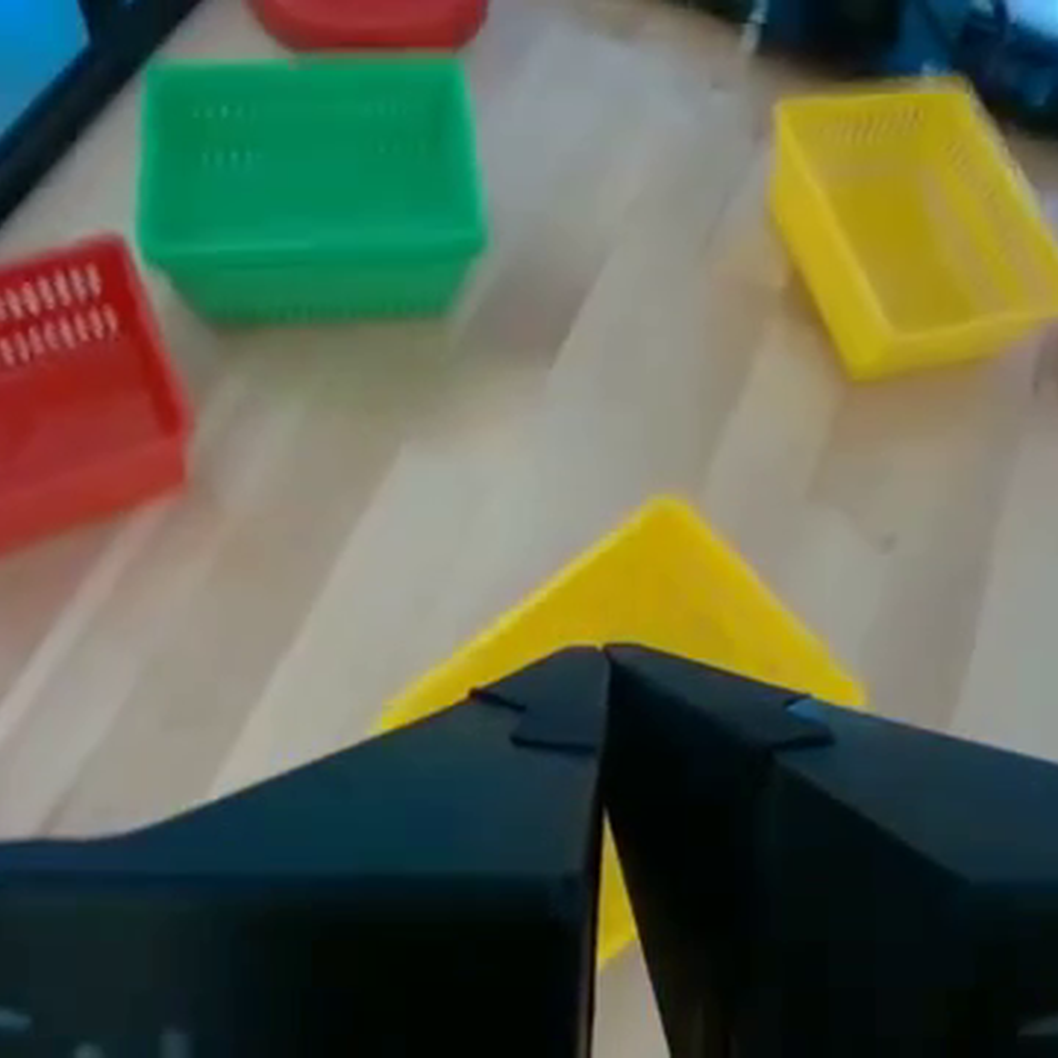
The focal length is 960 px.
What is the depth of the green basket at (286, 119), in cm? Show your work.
Physical size ≈ 12.7 cm
Edges: (307, 60), (313, 318)
Size in the image = √((313 - 307)² + (318 - 60)²) = 258 px
Depth = focal length × physical size / size in the image = 960 × 12.7 / 258 = 47.3 cm
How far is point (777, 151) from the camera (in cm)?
51.4
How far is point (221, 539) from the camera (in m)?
0.43
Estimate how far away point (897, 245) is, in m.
0.54
